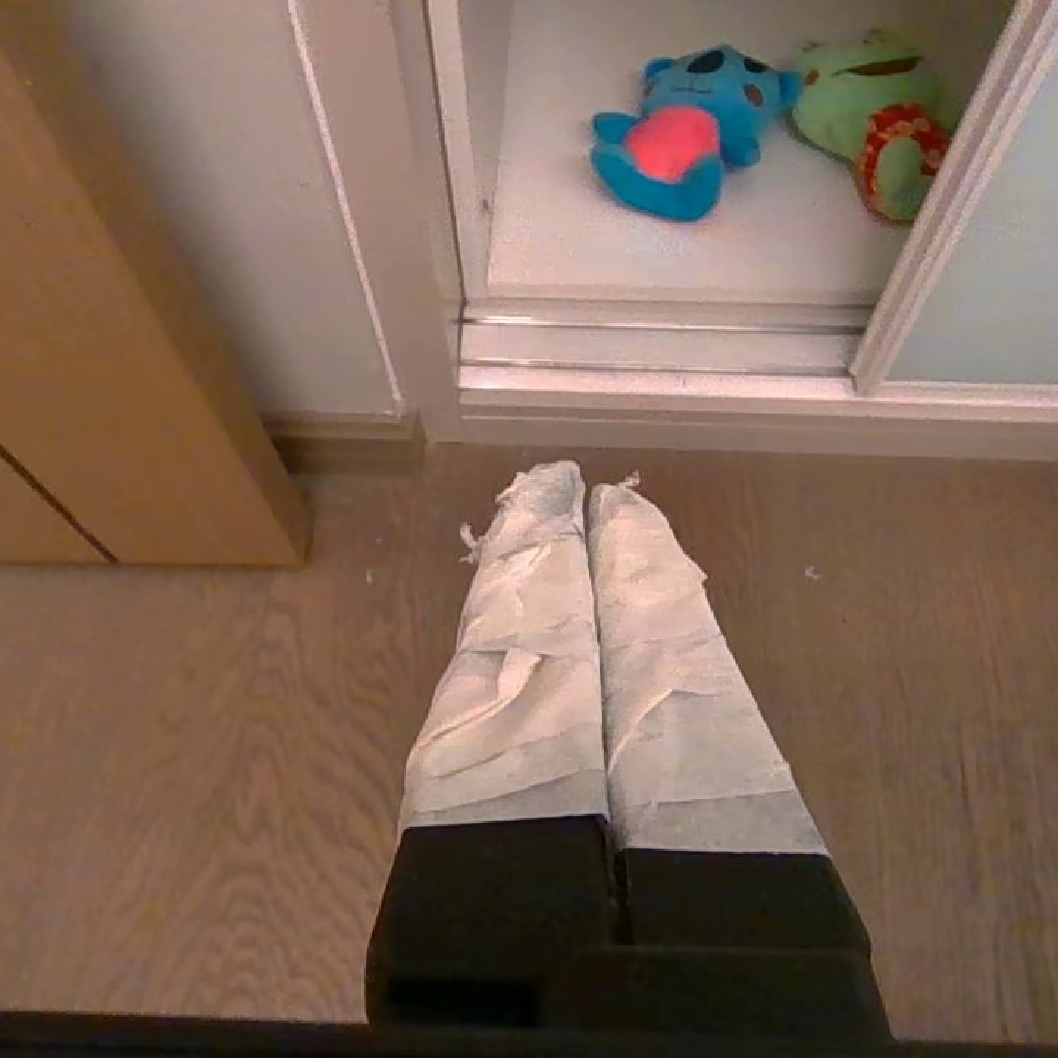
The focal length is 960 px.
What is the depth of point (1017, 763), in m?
0.713
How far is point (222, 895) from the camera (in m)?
0.712
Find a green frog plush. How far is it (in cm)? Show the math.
Pixel: (872, 108)
Opposite edges: (834, 153), (927, 63)
Apparent size = sqrt((927 - 834)**2 + (153 - 63)**2) = 129 px
True size ~ 10.5 cm
Depth = focal length * true size / apparent size = 960 * 10.5 / 129 = 78.1 cm
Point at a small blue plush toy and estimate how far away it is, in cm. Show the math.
Pixel: (714, 93)
Opposite edges: (618, 199), (749, 59)
Apparent size = sqrt((749 - 618)**2 + (199 - 59)**2) = 192 px
True size ~ 16.1 cm
Depth = focal length * true size / apparent size = 960 * 16.1 / 192 = 80.5 cm
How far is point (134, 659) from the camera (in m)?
0.798
